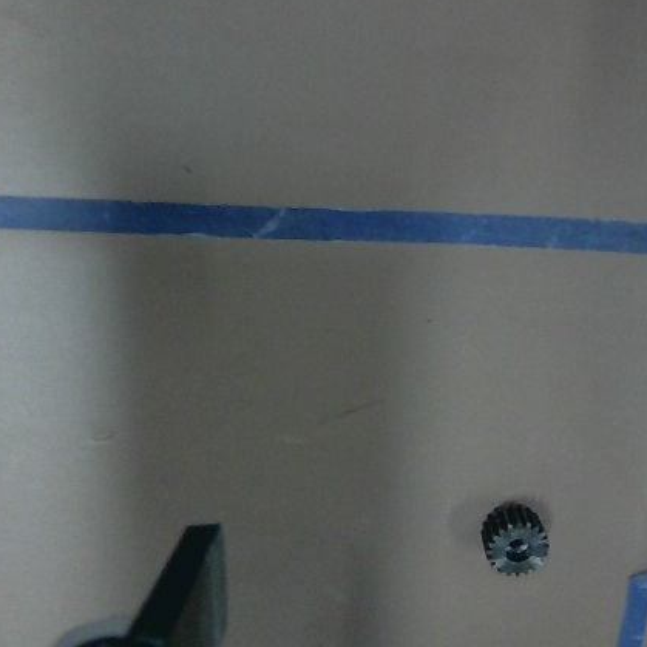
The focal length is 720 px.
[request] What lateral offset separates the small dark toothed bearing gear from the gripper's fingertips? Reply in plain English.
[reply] The side offset from the fingertips to the small dark toothed bearing gear works out to 31 millimetres right.
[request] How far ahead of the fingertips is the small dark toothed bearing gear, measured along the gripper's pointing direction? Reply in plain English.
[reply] The approach depth from the fingertips to the small dark toothed bearing gear is about 77 millimetres.
